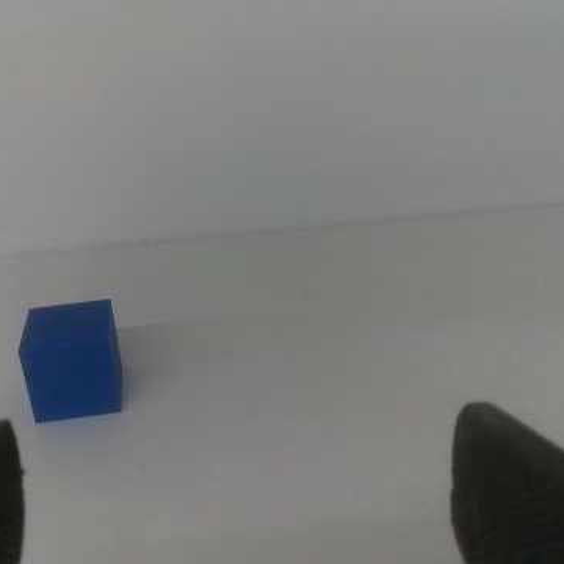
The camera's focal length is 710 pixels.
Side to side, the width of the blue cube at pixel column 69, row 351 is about 5.4 centimetres.
